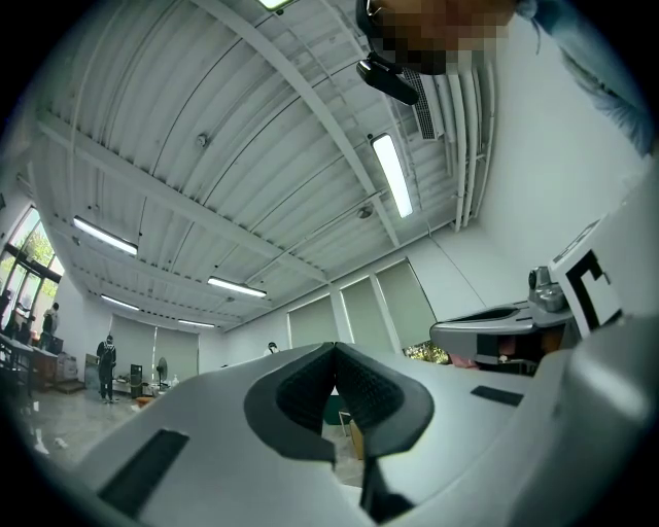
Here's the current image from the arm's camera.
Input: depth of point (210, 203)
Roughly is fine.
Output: Its depth is about 1.5 m.
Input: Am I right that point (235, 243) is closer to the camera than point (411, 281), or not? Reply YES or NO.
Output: YES
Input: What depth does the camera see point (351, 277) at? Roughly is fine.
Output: Approximately 3.3 m.
